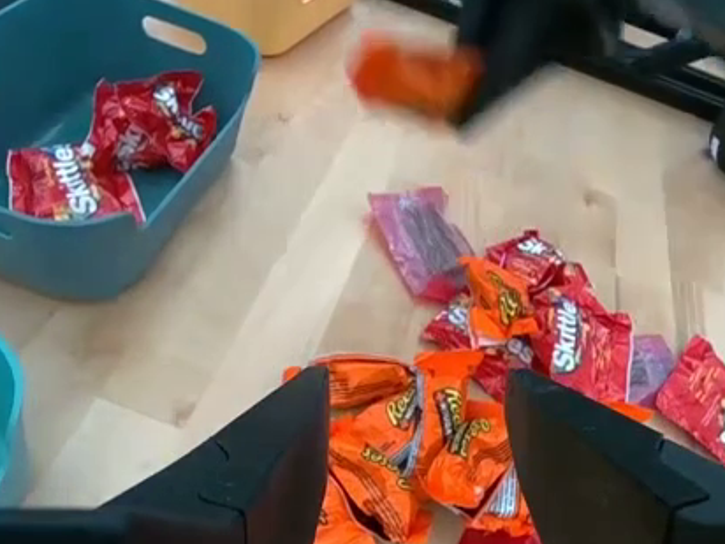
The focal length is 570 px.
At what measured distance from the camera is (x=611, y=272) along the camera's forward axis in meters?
0.434

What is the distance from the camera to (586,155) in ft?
1.740

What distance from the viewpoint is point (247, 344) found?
1.076ft

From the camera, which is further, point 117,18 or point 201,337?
point 117,18

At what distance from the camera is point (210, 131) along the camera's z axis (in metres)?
0.409

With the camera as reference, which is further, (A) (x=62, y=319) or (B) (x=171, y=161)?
(B) (x=171, y=161)

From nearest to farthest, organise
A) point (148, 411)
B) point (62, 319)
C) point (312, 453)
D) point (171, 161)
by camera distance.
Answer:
point (312, 453), point (148, 411), point (62, 319), point (171, 161)

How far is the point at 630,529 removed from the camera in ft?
0.209

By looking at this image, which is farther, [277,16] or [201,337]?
[277,16]

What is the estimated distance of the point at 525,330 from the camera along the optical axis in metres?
0.334

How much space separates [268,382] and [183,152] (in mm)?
175

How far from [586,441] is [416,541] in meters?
0.201

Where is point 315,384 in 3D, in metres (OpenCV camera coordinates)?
(-0.008, 0.019, 0.095)

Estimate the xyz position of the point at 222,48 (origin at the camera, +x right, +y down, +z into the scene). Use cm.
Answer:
(-9.5, -15.1, 39.4)

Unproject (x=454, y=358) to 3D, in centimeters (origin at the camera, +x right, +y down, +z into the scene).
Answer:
(4.9, 4.6, 29.8)

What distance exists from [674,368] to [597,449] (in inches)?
14.00

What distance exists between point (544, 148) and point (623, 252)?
0.126 meters

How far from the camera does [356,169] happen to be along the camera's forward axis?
0.448 meters

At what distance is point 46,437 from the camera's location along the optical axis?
27.2cm

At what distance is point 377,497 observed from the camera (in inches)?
10.34

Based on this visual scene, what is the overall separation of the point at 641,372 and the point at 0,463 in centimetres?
36.7

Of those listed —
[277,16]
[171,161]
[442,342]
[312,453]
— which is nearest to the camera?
[312,453]

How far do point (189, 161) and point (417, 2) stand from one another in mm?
377
